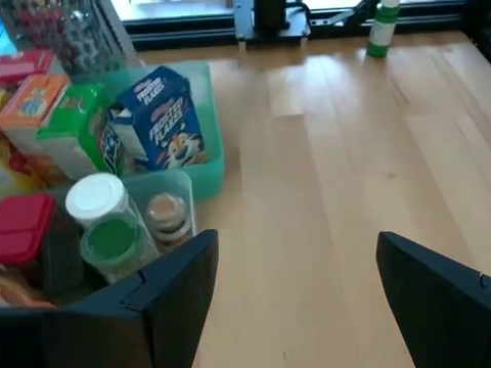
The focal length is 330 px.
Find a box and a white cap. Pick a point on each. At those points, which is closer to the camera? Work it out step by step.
Box: pixel (154, 122), depth ≈ 31.6 cm
White cap: pixel (95, 198), depth ≈ 25.8 cm
Comparison: 25.8 < 31.6
Closer to the camera: white cap
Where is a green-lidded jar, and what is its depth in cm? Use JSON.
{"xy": [118, 248], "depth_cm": 23.5}
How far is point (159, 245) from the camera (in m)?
0.330
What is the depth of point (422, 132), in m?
0.450
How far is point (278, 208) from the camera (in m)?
0.381
